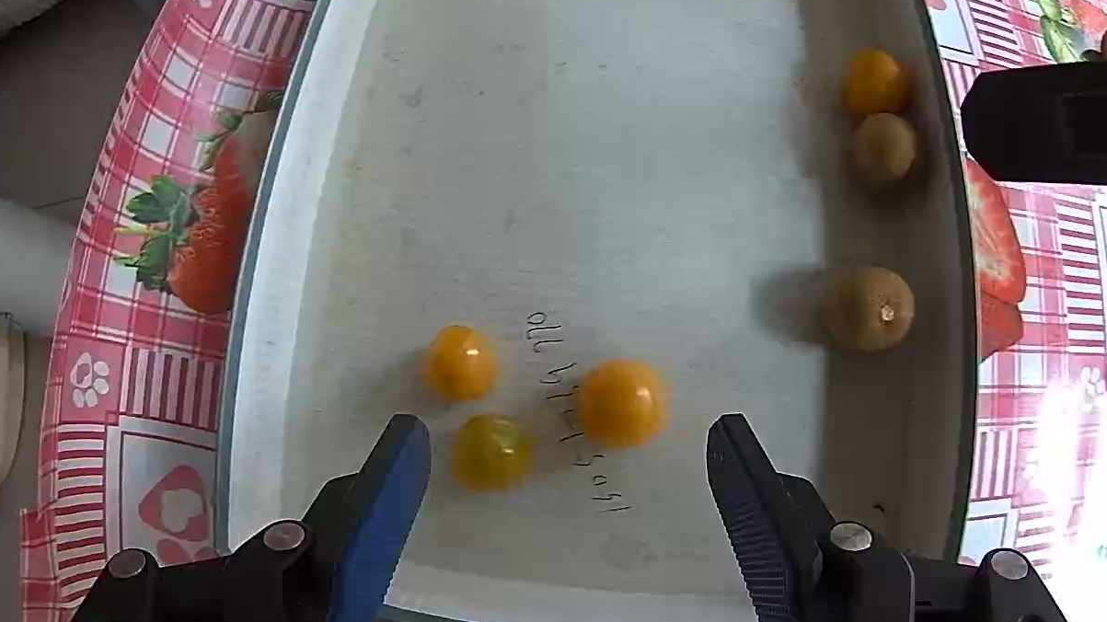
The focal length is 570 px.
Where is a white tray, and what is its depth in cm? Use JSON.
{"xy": [564, 124], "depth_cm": 18.3}
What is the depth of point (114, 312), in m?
0.15
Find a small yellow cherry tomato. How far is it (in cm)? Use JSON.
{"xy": [462, 357], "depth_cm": 15.1}
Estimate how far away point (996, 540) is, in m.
0.14
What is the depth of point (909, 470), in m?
0.15
